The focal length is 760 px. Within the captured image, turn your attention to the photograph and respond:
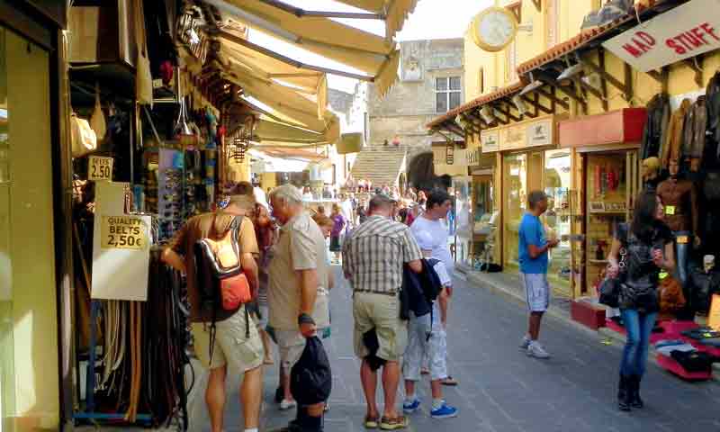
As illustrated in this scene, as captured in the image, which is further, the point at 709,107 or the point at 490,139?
the point at 490,139

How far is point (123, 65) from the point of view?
17.0 feet

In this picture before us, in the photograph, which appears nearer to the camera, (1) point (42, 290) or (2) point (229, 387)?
(1) point (42, 290)

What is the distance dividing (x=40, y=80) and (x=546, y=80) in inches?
353

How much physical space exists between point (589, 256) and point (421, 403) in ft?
19.2

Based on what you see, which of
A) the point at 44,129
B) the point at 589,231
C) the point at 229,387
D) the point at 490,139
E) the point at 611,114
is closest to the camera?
the point at 44,129

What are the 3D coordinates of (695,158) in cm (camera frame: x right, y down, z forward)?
(341, -58, 770)

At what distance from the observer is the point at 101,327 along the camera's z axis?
197 inches

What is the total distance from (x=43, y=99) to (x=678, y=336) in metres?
6.19

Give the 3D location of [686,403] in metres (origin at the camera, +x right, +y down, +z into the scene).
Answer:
(2.59, 1.49, 6.00)

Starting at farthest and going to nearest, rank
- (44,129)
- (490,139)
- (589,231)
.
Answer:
(490,139) → (589,231) → (44,129)

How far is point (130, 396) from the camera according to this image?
16.5 feet

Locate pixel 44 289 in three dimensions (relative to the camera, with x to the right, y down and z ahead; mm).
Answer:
(-1829, 425, 4391)

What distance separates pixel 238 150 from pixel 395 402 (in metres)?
10.5

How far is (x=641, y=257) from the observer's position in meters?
5.71

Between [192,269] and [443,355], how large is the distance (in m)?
2.08

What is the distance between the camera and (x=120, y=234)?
4875 mm

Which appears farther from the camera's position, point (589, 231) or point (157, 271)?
point (589, 231)

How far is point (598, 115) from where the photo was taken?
9766 mm

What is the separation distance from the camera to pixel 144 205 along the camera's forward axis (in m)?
7.52

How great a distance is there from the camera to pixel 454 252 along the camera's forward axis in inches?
730

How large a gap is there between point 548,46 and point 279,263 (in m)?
10.9

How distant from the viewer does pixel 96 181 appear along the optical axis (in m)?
5.26
